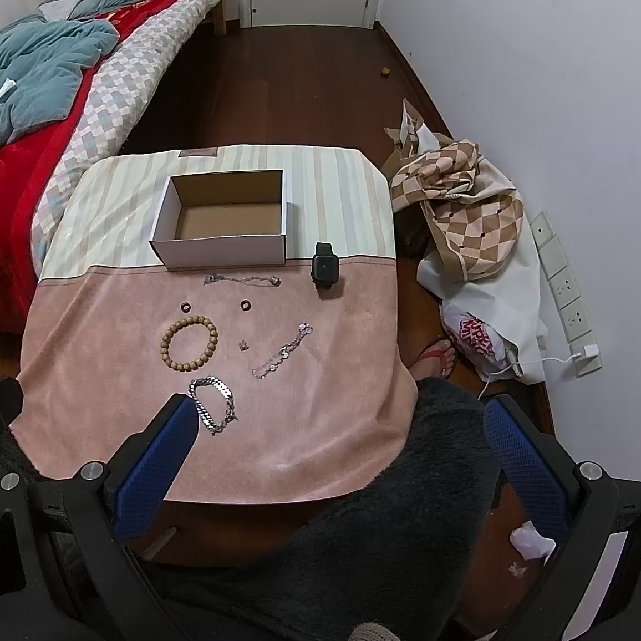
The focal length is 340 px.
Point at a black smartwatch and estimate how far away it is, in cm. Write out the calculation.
Pixel: (325, 265)
Endpoints: (325, 243), (325, 289)
Apparent span = 289 - 243 = 46 px
Actual span ~ 6.3 cm
Distance = focal length * actual span / apparent span = 340 * 6.3 / 46 = 46.6 cm
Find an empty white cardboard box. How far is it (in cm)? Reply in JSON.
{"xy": [218, 251], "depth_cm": 43.8}
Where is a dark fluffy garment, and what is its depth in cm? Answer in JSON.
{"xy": [343, 533], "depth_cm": 29.8}
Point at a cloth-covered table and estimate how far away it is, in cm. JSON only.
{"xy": [93, 344], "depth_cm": 39.4}
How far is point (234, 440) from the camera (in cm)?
37.6
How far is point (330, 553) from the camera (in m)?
0.284
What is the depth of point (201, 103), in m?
1.329
